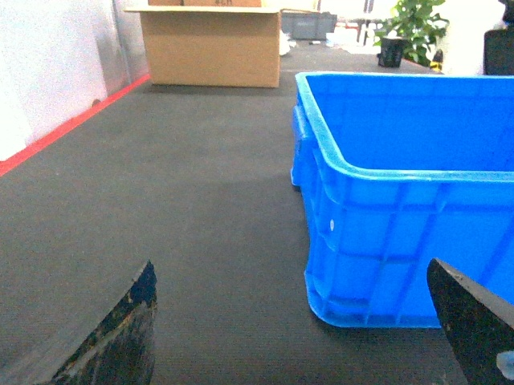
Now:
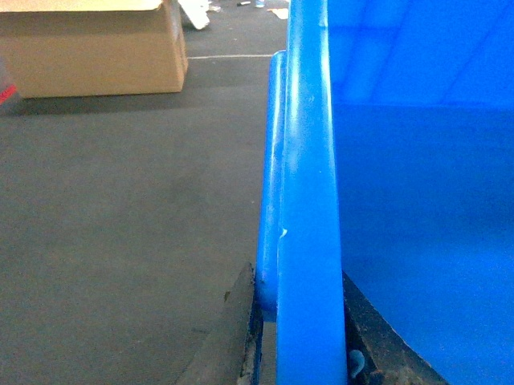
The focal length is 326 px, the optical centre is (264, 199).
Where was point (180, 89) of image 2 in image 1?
[277, 85]
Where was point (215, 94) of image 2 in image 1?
hidden
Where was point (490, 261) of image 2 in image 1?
out of view
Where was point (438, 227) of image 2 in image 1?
out of view
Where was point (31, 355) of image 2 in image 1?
[207, 204]
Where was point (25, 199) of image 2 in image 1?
[173, 134]
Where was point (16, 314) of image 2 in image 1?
[189, 185]
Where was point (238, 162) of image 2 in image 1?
hidden
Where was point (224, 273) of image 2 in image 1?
hidden
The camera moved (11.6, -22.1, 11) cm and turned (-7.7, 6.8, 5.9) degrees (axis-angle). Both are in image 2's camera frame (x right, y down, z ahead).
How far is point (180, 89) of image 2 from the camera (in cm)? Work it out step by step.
Same point in image 1: (277, 85)
Lens distortion: small
Without the rotation = (277, 85) rotated by (7.7, -6.8, -5.9) degrees = (223, 34)
Parallax in y = 34 - 89 = -55 px
Pixels from centre = 34 - 199 = -165 px
Depth = (focal length · move down - pixels from centre · move ahead) / parallax = (326 · (-22.1) - (-165) · 11) / (-55) = (-7204.6 - (-1815)) / (-55) = -5389.6 / (-55) = 98.0 cm
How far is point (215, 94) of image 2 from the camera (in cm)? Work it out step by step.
Same point in image 1: hidden, so can't triangulate
Estimated depth ≈ 97.8 cm
